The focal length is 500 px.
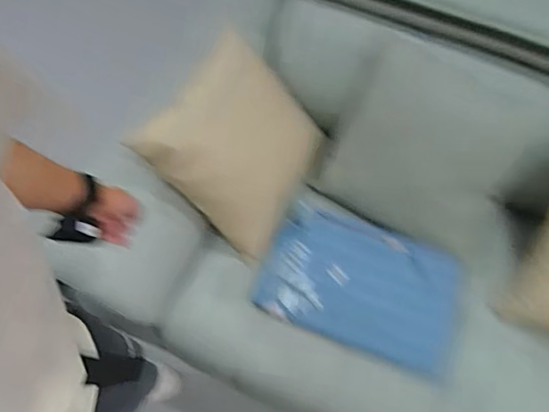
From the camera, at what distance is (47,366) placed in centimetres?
37.0

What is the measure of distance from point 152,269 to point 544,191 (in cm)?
85.4

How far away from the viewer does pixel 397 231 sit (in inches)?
45.13

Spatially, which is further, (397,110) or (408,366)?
(397,110)

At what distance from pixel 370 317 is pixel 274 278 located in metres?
0.222

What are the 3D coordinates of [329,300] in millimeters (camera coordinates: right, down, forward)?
(121, 208, 1105)

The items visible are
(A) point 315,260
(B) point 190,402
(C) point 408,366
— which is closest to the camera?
(C) point 408,366

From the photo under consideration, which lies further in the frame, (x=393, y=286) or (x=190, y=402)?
(x=190, y=402)

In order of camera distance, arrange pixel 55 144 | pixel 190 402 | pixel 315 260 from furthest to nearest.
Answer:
1. pixel 190 402
2. pixel 315 260
3. pixel 55 144

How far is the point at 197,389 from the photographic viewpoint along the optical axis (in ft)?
4.993

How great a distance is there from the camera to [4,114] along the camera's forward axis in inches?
19.69

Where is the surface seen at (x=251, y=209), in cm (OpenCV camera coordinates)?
(-5.0, 0.7, 108.2)

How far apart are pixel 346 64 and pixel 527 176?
46.8 centimetres

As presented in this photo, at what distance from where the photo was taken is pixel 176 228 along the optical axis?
107.4 cm

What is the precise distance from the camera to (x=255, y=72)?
3.904ft

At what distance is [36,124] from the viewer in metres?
0.518

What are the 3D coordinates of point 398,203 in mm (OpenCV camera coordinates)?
(284, -5, 1156)

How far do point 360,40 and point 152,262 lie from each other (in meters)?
0.693

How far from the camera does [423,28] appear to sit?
1.116 m

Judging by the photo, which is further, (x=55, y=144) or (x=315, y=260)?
(x=315, y=260)

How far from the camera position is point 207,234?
3.685ft

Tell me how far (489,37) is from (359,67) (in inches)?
10.96

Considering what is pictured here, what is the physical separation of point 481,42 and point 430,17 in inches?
4.77
